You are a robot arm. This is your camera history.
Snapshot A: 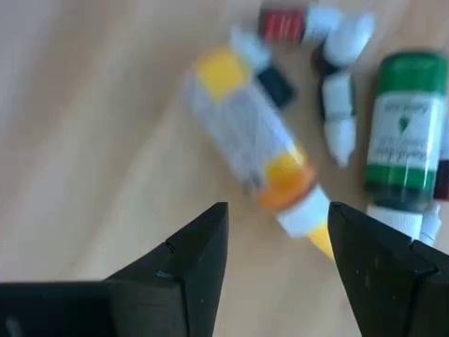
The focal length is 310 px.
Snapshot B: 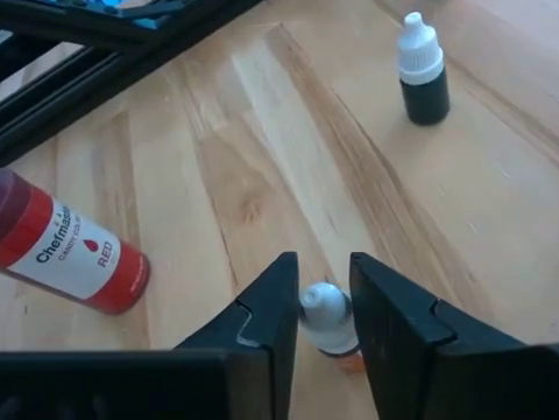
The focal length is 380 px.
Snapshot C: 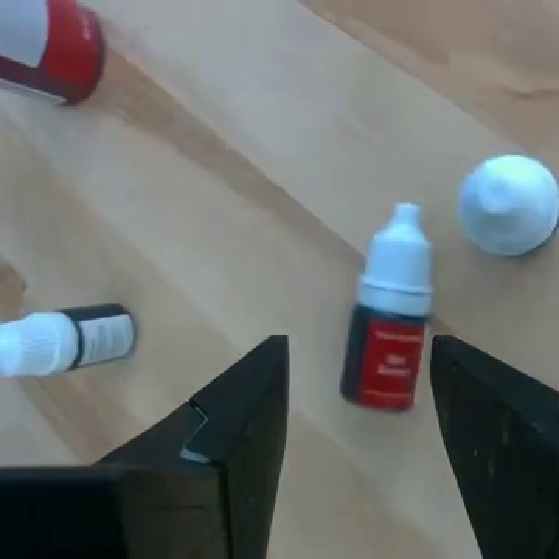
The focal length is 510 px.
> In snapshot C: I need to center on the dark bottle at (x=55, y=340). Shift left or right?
left
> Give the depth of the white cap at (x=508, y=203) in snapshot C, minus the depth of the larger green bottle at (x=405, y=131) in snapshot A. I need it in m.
-0.048 m
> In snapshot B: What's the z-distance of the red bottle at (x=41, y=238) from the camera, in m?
around 0.140 m
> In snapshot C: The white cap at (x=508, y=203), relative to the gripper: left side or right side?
right
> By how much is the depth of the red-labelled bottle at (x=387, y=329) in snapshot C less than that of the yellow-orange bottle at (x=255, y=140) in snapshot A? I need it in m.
0.023 m
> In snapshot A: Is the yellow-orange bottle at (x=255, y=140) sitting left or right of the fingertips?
left
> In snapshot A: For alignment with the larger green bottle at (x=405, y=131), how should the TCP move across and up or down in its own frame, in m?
0.062 m right, 0.020 m up
